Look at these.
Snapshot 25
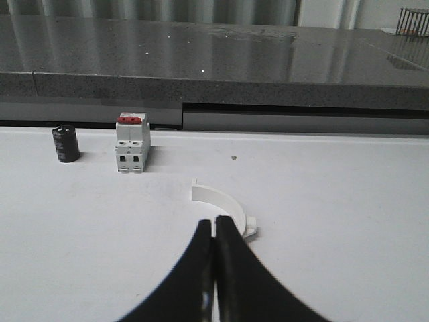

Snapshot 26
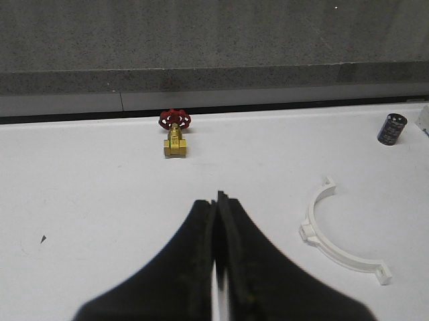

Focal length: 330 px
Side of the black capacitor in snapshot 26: right.
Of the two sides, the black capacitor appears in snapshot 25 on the left.
